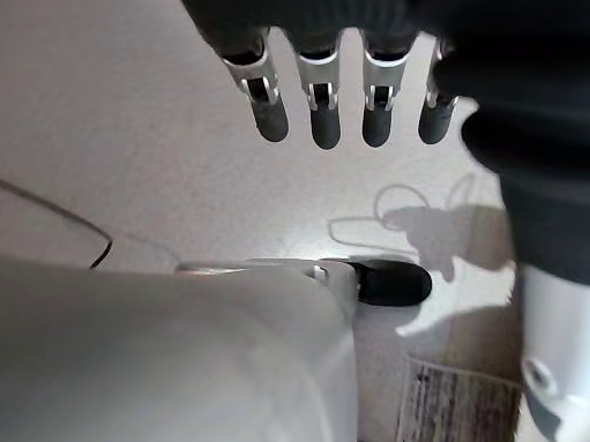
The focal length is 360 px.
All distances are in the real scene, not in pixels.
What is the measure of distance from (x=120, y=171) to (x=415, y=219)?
1.796 ft

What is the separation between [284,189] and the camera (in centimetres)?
63.7

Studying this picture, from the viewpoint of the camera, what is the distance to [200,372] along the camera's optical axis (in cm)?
14.0

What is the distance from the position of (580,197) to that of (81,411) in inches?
6.16

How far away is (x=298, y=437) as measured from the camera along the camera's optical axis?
0.157 meters

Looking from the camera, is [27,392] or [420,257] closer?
[27,392]

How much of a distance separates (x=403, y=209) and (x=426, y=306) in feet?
0.524

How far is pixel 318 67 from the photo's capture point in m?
0.145

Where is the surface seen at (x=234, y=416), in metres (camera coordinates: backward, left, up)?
(-0.137, 0.022, -0.074)

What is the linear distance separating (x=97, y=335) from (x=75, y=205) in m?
0.678

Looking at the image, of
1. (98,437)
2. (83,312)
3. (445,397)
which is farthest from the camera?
(445,397)

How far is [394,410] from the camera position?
0.532 m

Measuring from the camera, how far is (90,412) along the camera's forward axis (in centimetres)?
11.3

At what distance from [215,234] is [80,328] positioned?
0.511 meters

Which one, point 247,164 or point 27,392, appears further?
point 247,164

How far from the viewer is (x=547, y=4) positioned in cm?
7.3

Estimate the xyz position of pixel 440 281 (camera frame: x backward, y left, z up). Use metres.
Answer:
(-0.548, -0.229, -0.095)

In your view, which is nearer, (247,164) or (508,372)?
(508,372)

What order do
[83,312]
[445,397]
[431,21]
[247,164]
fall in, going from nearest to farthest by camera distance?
[431,21], [83,312], [445,397], [247,164]

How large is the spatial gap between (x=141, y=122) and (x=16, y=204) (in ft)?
0.944

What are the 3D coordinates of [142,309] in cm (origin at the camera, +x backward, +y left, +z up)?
(-15.7, 6.3, -3.8)

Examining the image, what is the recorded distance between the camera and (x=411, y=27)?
0.262 ft

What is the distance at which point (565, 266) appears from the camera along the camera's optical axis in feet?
0.405
